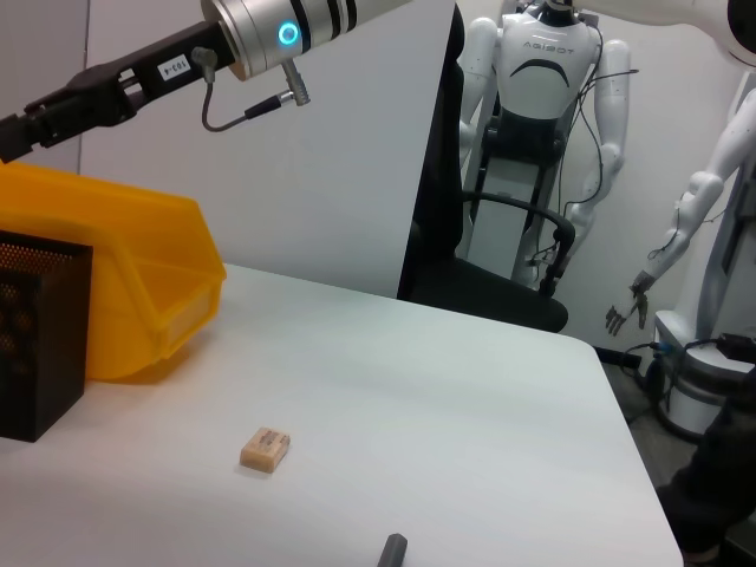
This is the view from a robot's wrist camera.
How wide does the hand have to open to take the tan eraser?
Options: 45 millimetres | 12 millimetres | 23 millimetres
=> 23 millimetres
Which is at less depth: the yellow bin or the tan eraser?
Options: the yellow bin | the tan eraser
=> the tan eraser
